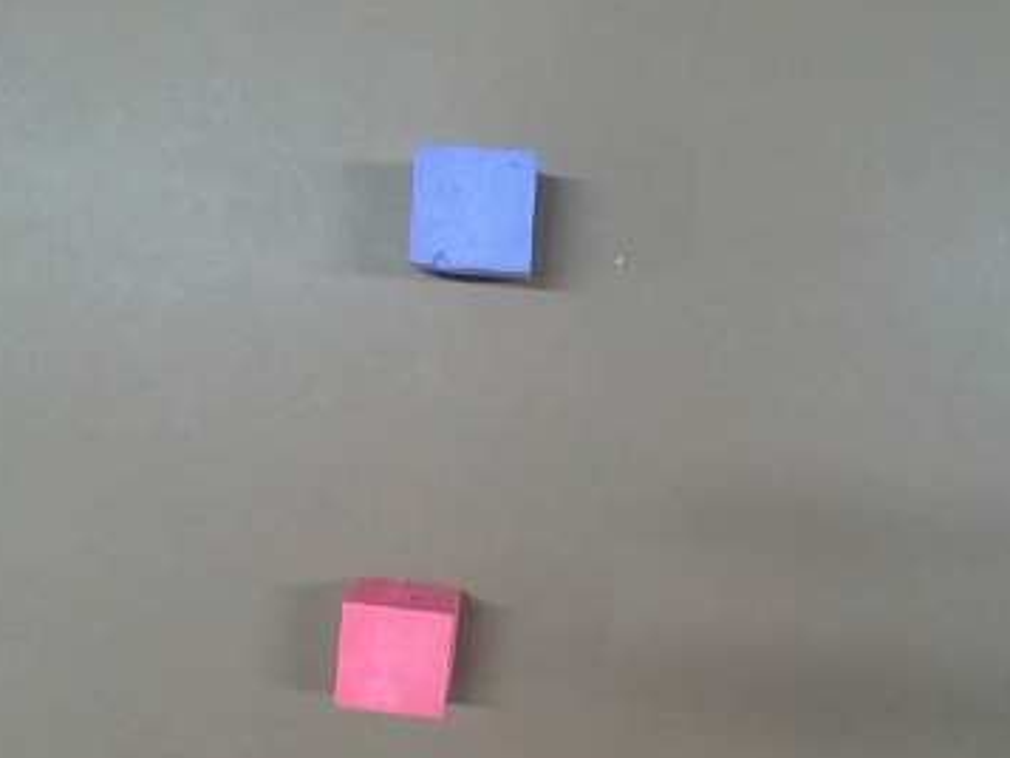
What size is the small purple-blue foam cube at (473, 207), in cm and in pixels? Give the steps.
True span ≈ 6.0 cm
Endpoints: (469, 272), (477, 148)
Apparent span = √((477 - 469)² + (272 - 148)²) = 124 px
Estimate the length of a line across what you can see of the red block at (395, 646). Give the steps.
True span ≈ 6.1 cm
Endpoints: (342, 640), (454, 654)
Apparent span = √((454 - 342)² + (654 - 640)²) = 113 px
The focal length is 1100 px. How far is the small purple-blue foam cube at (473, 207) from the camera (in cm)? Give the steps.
Depth = focal length × true span / apparent span = 1100 × 6.0 / 124 = 53.2 cm
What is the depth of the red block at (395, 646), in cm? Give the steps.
Depth = focal length × true span / apparent span = 1100 × 6.1 / 113 = 59.4 cm
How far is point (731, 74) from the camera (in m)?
0.594
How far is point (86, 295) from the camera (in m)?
0.612
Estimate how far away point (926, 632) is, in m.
0.650
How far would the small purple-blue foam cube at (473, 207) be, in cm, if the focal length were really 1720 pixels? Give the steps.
Depth = focal length × true span / apparent span = 1720 × 6.0 / 124 = 83.2 cm
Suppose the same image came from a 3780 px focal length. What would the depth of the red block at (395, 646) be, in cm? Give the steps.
Depth = focal length × true span / apparent span = 3780 × 6.1 / 113 = 204.1 cm
